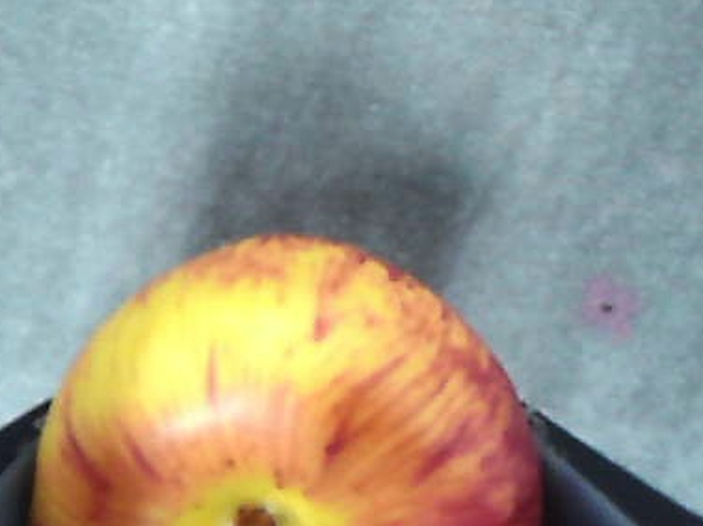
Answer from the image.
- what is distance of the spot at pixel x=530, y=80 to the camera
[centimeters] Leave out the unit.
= 16.0
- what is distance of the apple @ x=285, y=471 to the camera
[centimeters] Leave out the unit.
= 9.6
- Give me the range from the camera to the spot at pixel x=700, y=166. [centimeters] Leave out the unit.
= 16.1
